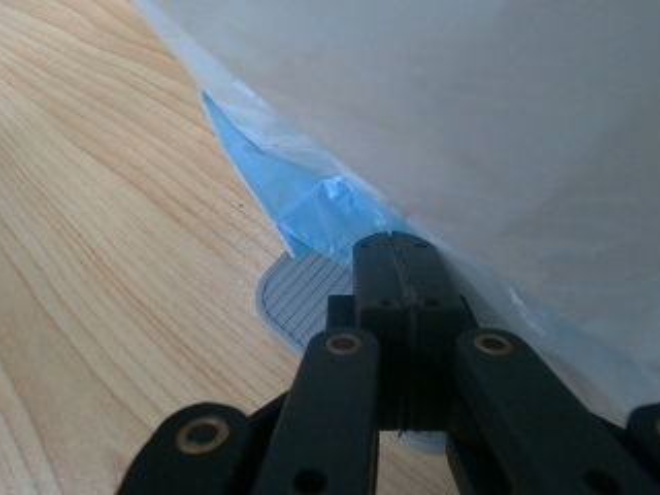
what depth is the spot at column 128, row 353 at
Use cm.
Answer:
13.1 centimeters
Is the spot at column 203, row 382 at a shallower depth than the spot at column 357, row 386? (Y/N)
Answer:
N
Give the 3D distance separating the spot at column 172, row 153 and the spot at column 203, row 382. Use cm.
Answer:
10.0 centimeters
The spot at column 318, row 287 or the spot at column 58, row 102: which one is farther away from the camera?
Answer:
The spot at column 58, row 102
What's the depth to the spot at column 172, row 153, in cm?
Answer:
18.2 centimeters
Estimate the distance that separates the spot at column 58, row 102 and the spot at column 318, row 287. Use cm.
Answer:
17.7 centimeters
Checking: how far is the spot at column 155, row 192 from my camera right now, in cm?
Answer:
17.0 centimeters
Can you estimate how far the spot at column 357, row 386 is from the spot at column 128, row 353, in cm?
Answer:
9.4 centimeters
